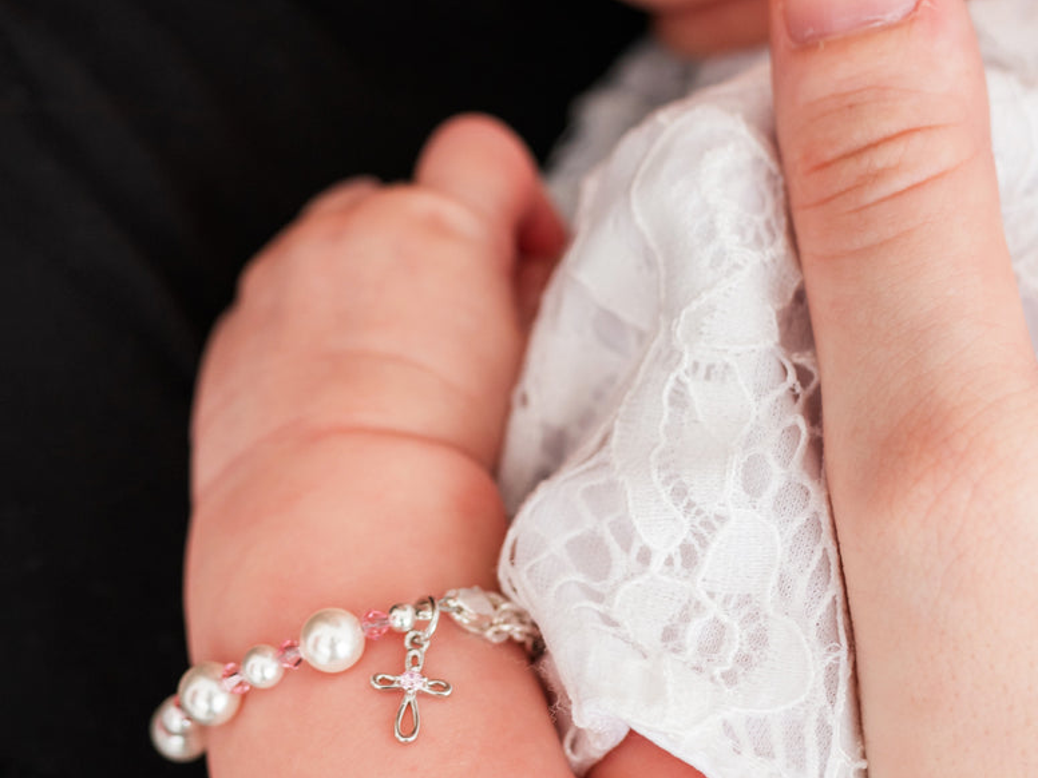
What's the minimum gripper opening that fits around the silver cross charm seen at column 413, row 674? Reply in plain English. The real width of the silver cross charm seen at column 413, row 674 is roughly 7 millimeters.
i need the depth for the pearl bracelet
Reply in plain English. In this image, the depth of the pearl bracelet is roughly 165 millimeters.
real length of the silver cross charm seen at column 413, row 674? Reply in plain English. Along its longest axis, the silver cross charm seen at column 413, row 674 measures 13 millimeters.
